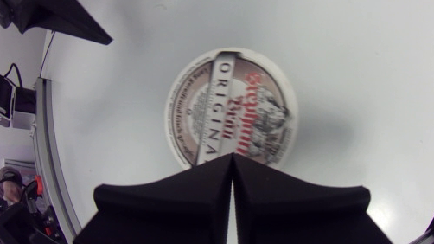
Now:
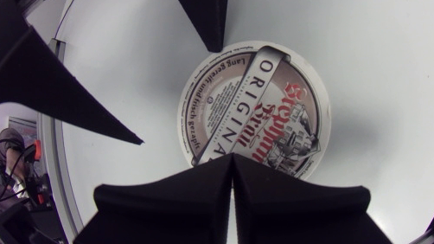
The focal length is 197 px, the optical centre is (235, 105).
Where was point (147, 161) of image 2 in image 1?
[140, 175]
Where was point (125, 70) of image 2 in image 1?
[110, 98]
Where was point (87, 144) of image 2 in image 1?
[85, 171]
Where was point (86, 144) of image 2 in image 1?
[84, 171]
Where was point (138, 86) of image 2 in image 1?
[124, 111]
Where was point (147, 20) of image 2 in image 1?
[123, 50]
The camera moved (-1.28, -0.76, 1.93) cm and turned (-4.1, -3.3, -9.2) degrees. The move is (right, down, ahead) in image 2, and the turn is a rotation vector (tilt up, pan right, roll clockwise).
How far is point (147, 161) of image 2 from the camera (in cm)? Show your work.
In image 1: (140, 175)
Lens distortion: too large to triangulate
Depth ≈ 14.7 cm
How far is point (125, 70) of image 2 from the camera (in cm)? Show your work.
In image 1: (110, 98)
Lens distortion: too large to triangulate
Depth ≈ 17.4 cm
